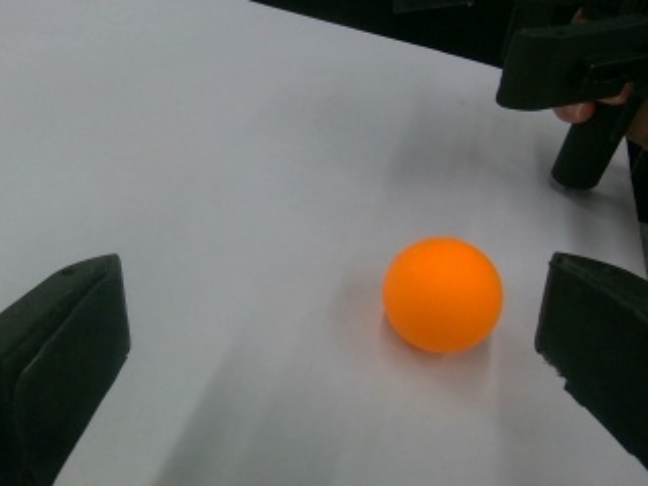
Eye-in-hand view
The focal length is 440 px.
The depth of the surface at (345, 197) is 225 millimetres.
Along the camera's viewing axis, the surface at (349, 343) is 164 millimetres out.
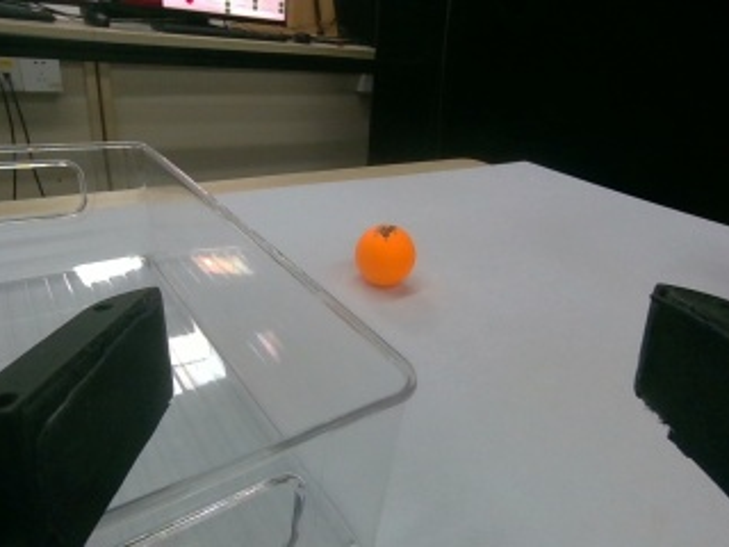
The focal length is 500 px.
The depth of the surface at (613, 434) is 230 millimetres.
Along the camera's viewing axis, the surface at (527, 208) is 526 millimetres out.
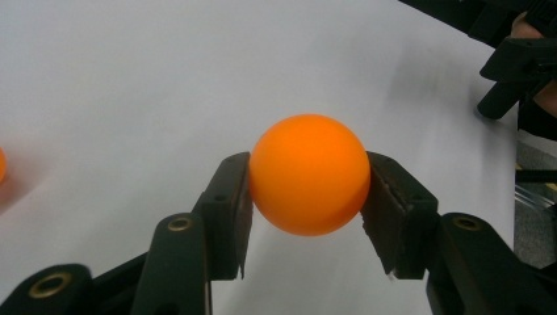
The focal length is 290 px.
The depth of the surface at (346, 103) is 252 millimetres.
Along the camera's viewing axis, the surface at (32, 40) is 212 millimetres out.
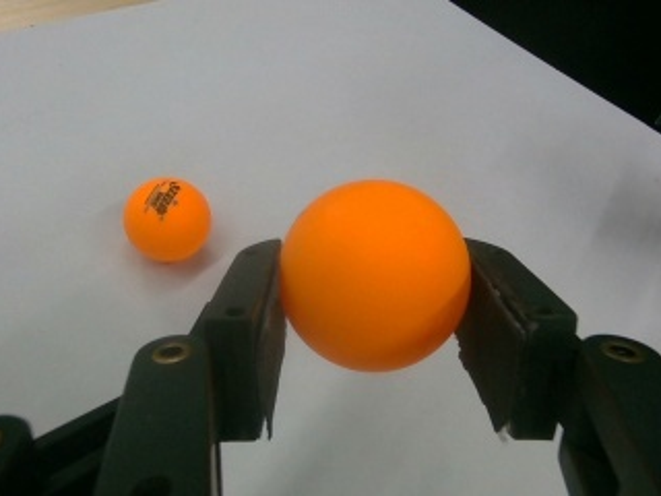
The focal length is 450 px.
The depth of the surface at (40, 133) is 250 millimetres.
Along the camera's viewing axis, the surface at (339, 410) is 204 millimetres out.
